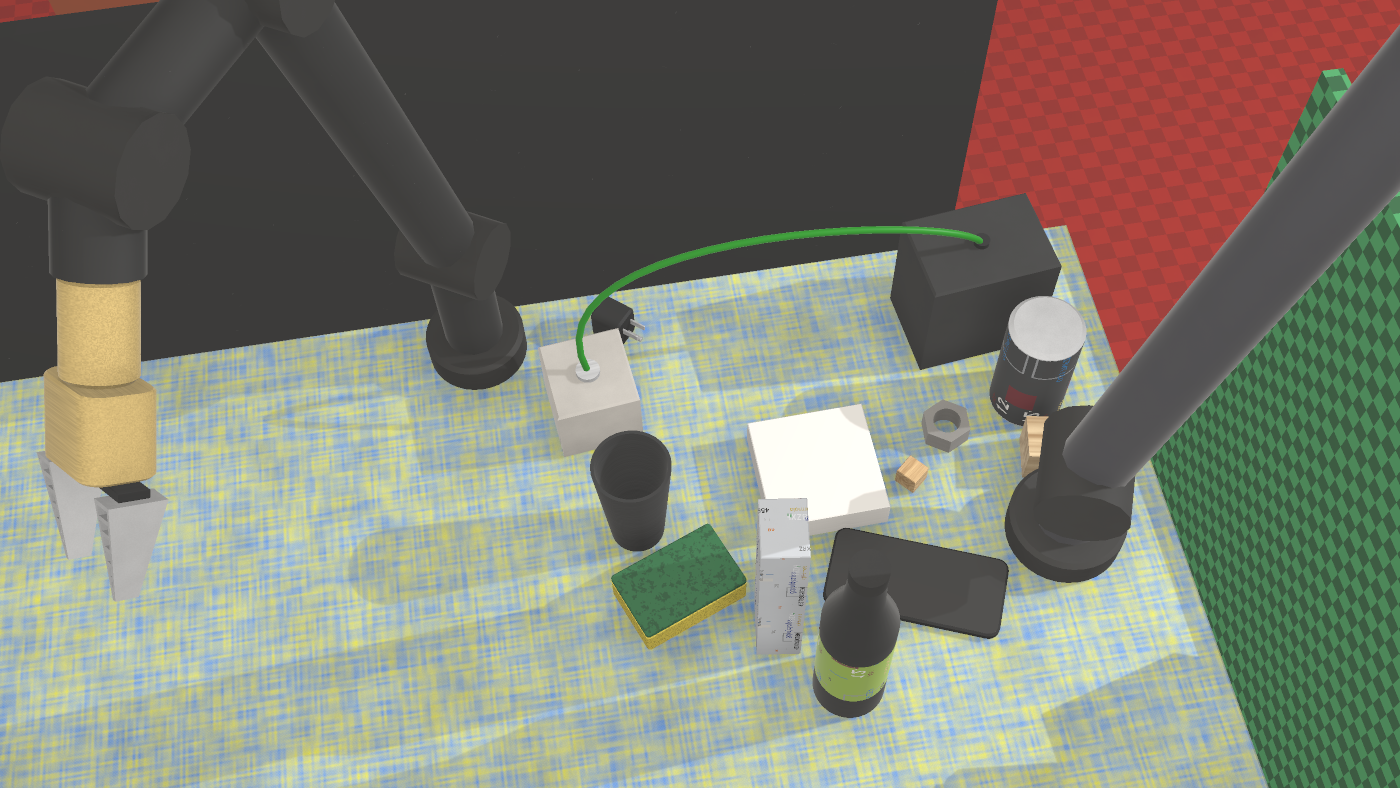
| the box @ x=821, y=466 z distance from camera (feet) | 4.5 |
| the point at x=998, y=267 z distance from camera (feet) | 4.5 |
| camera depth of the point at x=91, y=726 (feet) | 4.2 |
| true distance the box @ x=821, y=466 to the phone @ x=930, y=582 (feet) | 0.5 |
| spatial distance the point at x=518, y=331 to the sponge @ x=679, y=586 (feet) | 1.0 |
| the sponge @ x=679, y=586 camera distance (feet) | 4.3 |
